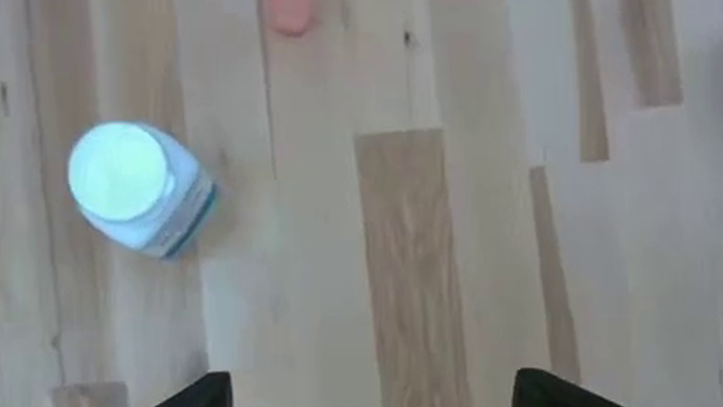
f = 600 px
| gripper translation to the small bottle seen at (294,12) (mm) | left: 23 / up: 85 / forward: 231 |
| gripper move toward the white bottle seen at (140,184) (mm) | left: 79 / up: 16 / forward: 135 |
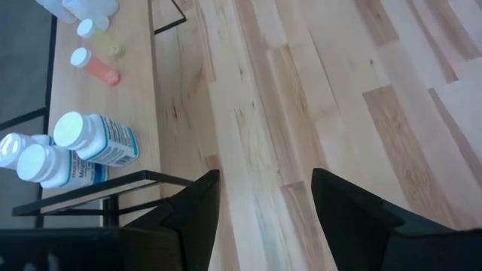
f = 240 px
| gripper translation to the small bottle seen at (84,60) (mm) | left: 218 / up: 43 / forward: 234 |
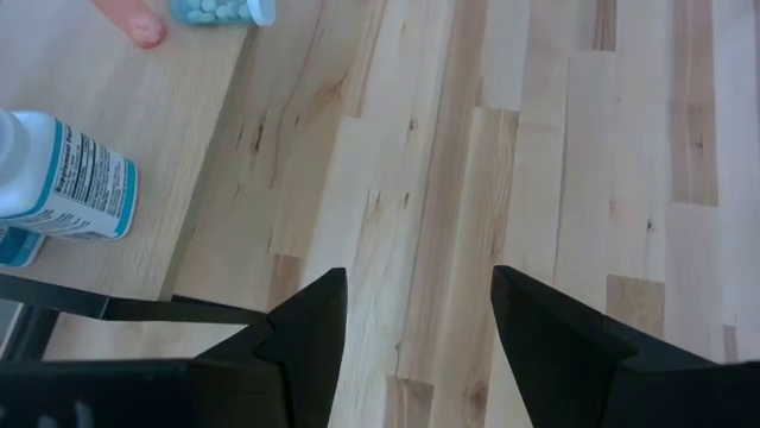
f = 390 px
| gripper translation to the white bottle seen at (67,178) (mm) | left: 158 / up: 12 / forward: 75 |
